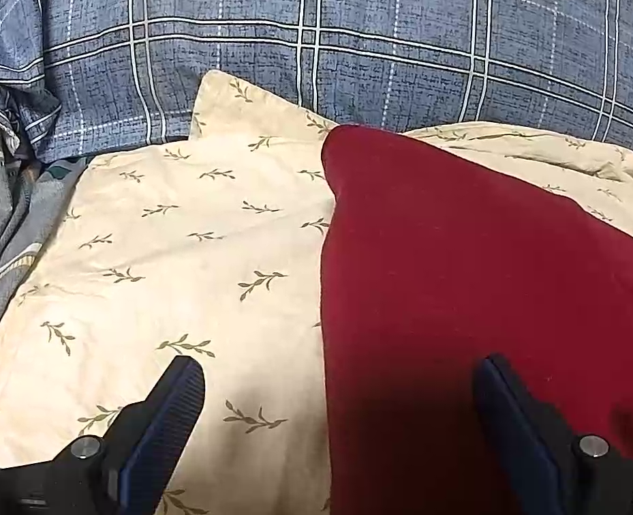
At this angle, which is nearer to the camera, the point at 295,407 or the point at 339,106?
the point at 295,407

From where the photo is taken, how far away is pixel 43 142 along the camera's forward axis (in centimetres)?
33.2

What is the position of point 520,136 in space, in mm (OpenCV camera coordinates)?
(185, -111, 339)

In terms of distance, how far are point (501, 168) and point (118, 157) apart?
1.041 ft

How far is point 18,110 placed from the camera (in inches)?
11.96

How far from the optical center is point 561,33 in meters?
0.31

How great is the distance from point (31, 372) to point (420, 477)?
6.84 inches

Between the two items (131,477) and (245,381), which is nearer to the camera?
(131,477)

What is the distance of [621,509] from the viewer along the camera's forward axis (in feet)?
0.16

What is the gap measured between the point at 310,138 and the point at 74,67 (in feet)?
0.76

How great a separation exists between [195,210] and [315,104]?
0.478ft

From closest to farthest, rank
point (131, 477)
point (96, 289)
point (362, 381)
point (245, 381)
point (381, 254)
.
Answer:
point (131, 477) < point (362, 381) < point (381, 254) < point (245, 381) < point (96, 289)

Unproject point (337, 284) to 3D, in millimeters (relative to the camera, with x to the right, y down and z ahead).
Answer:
(7, 9, 142)

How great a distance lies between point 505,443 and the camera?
0.279 feet

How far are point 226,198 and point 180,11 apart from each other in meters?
0.17

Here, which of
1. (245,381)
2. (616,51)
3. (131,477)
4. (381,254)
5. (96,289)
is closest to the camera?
(131,477)

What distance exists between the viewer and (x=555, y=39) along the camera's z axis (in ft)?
1.02

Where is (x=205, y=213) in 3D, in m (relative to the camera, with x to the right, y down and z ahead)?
(-0.070, -0.028, 0.259)

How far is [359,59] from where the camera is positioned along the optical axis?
0.32 metres

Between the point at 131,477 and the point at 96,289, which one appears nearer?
the point at 131,477

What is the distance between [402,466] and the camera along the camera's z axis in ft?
0.33

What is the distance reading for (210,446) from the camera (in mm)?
145

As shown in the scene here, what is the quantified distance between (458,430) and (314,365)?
0.264 ft
